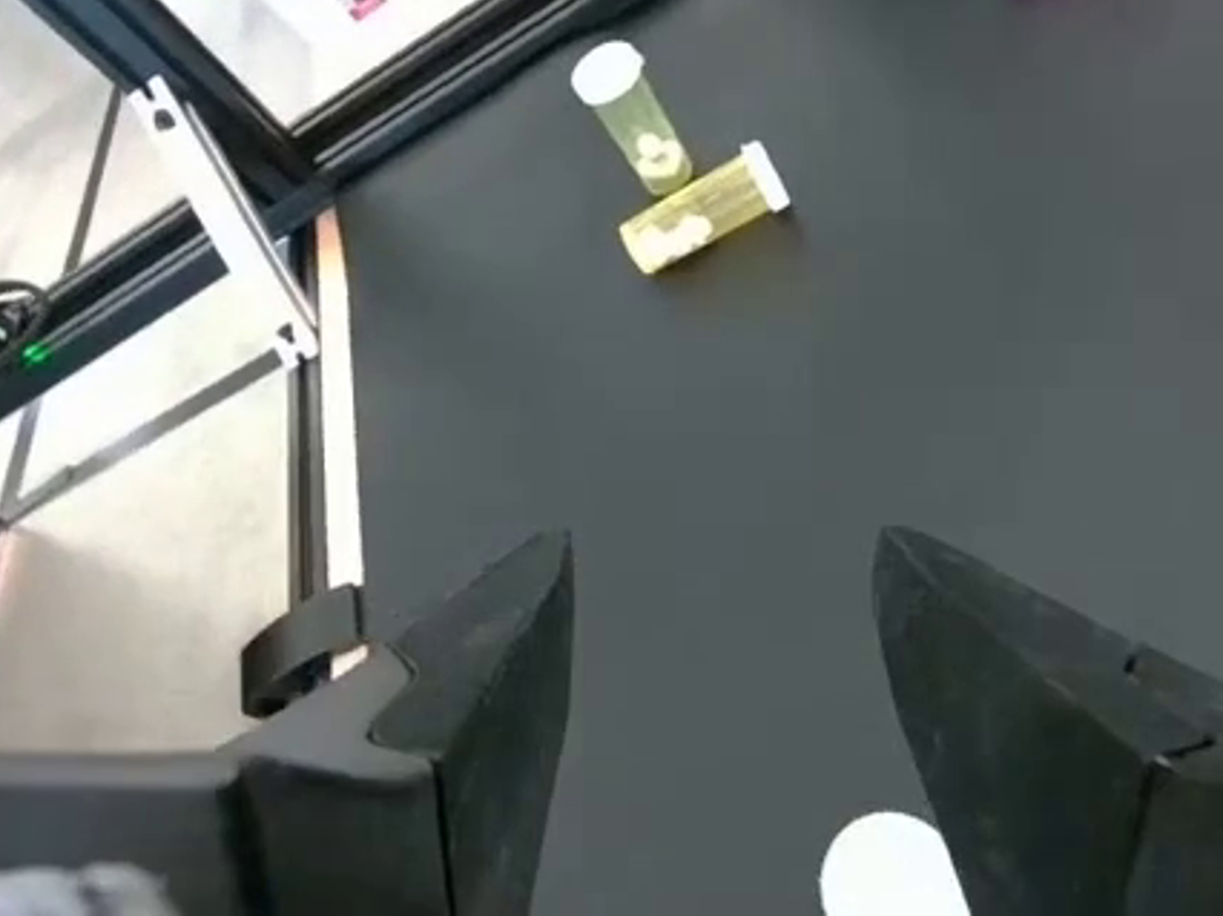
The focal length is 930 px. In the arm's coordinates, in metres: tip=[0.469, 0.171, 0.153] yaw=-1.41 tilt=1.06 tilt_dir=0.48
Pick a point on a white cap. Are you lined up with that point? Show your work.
White cap: at (885, 868)
Where the gripper would land if lowered straight down: (993, 814)
Gap right in the picture: about -0.011 m
Gap up in the picture: about -0.018 m
Picture right, in the arm's axes = (cos(yaw), sin(yaw)) = (cos(-1.41), sin(-1.41)) = (0.160, -0.987)
Picture up, in the arm's axes = (-sin(yaw), cos(yaw)) = (0.987, 0.160)
Move = gap right * picture right + gap up * picture up = -0.011 * (0.160, -0.987) + (-0.018) * (0.987, 0.160) = (-0.020, 0.008) m
Goal = tip + move = (0.469, 0.171) + (-0.020, 0.008) = (0.449, 0.179) m
Length of the move = sqrt((-0.020)^2 + 0.008^2) = 0.022 m
Lined up (within 0.02 m)? 0.022 >= 0.02, so no
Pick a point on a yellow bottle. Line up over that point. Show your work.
Yellow bottle: at (701, 205)
Where the gripper would land if lowered straight down: (993, 814)
Gap right in the picture: about -0.057 m
Gap up in the picture: about 0.219 m
Picture right, in the arm's axes = (cos(yaw), sin(yaw)) = (cos(-1.41), sin(-1.41)) = (0.160, -0.987)
Picture up, in the arm's axes = (-sin(yaw), cos(yaw)) = (0.987, 0.160)
Move = gap right * picture right + gap up * picture up = -0.057 * (0.160, -0.987) + 0.219 * (0.987, 0.160) = (0.207, 0.091) m
Goal = tip + move = (0.469, 0.171) + (0.207, 0.091) = (0.676, 0.262) m
Length of the move = sqrt(0.207^2 + 0.091^2) = 0.226 m
Lined up to begin with (within 0.02 m)? 0.226 >= 0.02, so no
